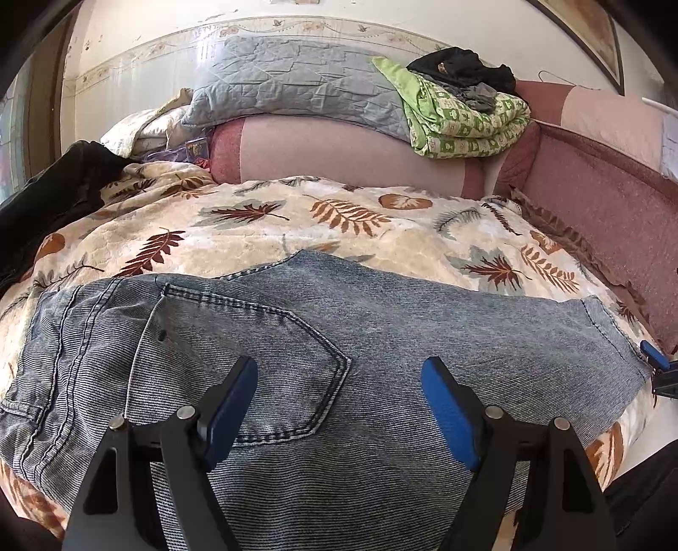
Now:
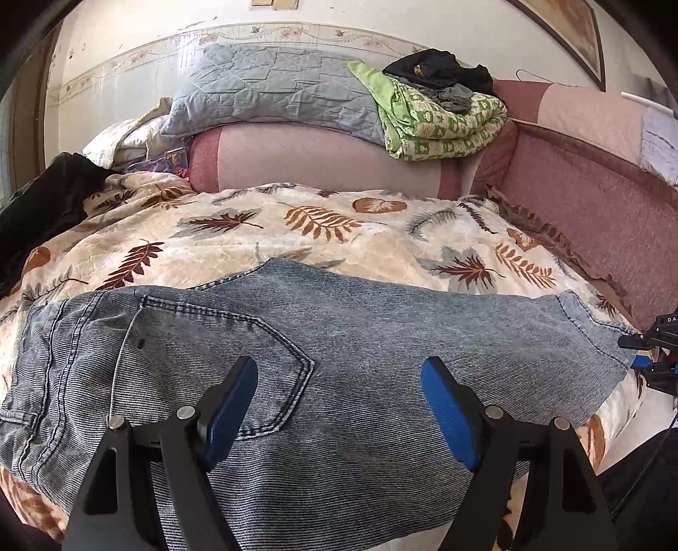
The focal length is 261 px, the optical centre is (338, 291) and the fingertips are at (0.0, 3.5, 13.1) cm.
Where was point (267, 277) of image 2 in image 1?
[297, 269]
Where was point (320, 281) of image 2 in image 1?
[353, 275]
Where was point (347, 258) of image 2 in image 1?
[376, 253]
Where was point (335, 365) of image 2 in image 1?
[372, 363]
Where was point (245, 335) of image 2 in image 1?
[277, 329]
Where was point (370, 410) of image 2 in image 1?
[409, 412]
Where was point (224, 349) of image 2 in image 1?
[254, 343]
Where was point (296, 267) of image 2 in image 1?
[328, 260]
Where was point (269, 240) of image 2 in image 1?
[296, 232]
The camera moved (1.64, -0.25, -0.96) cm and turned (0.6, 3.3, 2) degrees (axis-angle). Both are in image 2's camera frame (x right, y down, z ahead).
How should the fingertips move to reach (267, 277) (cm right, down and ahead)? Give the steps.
In image 1: (297, 269)
Lens distortion: too large to triangulate
Depth ~ 24.5 cm
Right of the camera ~ -6.9 cm
Down from the camera ~ -1.4 cm
Offset = (right, down, depth) - fingertips = (-6.9, -1.4, 24.5) - (0.0, 3.5, 13.1) = (-6.9, -4.9, 11.4) cm
Would the fingertips close on that exact spot? no
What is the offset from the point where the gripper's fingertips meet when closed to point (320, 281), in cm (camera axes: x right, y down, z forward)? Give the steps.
In image 1: (353, 275)
Lens distortion: small
With the camera's turn undone = (353, 275) rotated by (-0.6, -3.3, -2) degrees = (337, 278)
Shift in x = 337 - 320 = 17 px
Pixels from centre = 337 - 338 = -1 px
Depth = (focal length * move right - pixels from centre * move ahead) / shift = (261 * 1.64 - (-1) * (-0.96)) / 17 = (428.04 - 0.96) / 17 = 427.08 / 17 = 25.1 cm
Right of the camera = (x - centre x) * depth / focal length = (320 - 338) * 25.1 / 261 = -1.7 cm
Down from the camera = (y - centre y) * depth / focal length = (281 - 291) * 25.1 / 261 = -1.0 cm
Offset = (right, down, depth) - fingertips = (-1.7, -1.0, 25.1) - (0.0, 3.5, 13.1) = (-1.7, -4.5, 12.0) cm
Would the fingertips close on that exact spot? no
